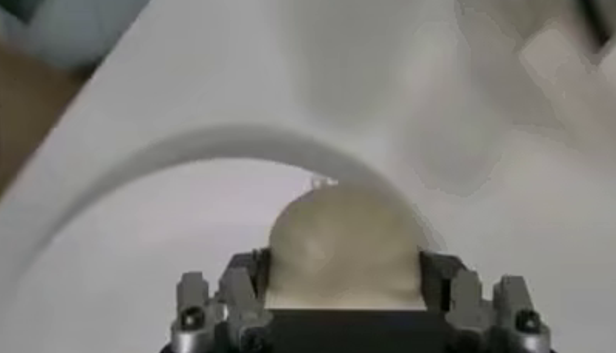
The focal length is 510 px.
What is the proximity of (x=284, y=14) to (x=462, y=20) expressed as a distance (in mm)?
144

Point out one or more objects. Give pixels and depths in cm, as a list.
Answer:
- held baozi (341, 242): 23.2 cm

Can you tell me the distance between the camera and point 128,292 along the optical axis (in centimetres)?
35.8

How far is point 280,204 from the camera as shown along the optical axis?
0.365m

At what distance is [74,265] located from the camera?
0.343 meters

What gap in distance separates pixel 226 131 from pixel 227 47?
2.51 inches

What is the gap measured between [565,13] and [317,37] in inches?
7.07

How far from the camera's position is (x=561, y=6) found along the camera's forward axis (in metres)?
0.267

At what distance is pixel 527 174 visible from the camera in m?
0.409

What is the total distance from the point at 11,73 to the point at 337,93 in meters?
0.918

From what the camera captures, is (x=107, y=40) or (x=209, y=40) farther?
(x=107, y=40)

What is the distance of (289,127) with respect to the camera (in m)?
0.381

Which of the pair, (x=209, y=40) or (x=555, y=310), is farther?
(x=555, y=310)

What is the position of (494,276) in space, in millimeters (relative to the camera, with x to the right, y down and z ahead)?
(150, 80, 407)

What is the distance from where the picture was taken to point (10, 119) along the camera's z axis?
1.041 m

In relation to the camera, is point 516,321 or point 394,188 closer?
point 516,321

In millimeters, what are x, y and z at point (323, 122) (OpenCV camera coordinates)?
(12, -42, 385)

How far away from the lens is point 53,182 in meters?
0.358
